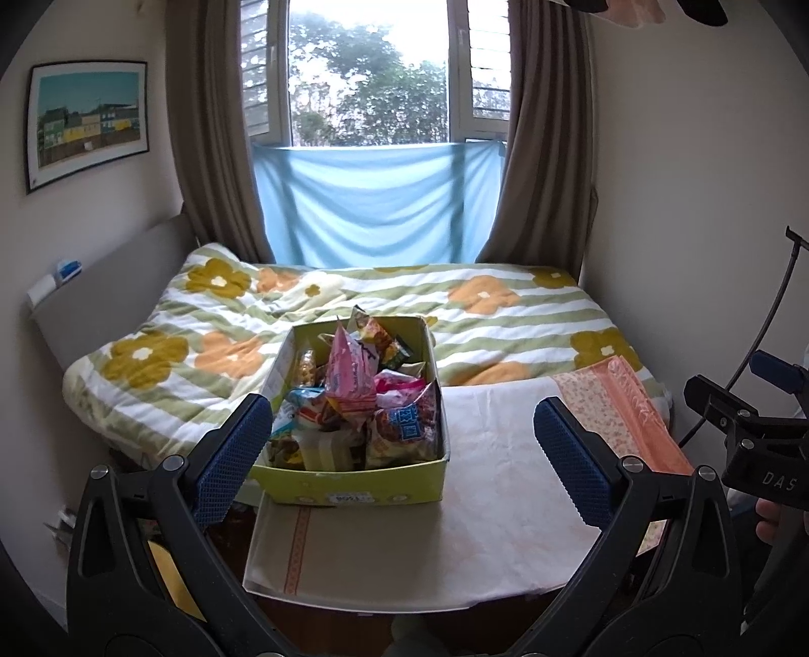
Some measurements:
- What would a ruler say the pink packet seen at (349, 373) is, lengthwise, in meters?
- approximately 0.126 m
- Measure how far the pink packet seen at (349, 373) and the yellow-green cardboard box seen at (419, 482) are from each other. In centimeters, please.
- approximately 15.6 cm
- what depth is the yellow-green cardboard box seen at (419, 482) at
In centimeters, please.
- approximately 32.3 cm
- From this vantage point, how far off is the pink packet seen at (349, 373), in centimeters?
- approximately 36.3 cm
